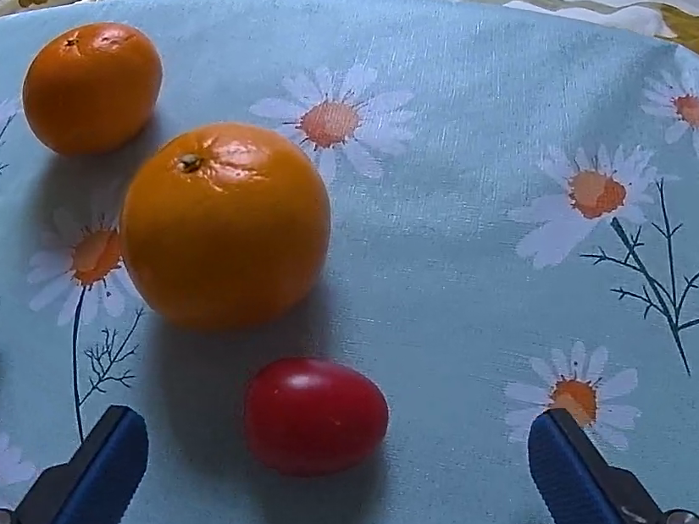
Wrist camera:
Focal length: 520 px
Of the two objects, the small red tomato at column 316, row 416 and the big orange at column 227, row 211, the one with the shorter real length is the small red tomato.
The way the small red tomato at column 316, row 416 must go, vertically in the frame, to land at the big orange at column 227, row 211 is up.
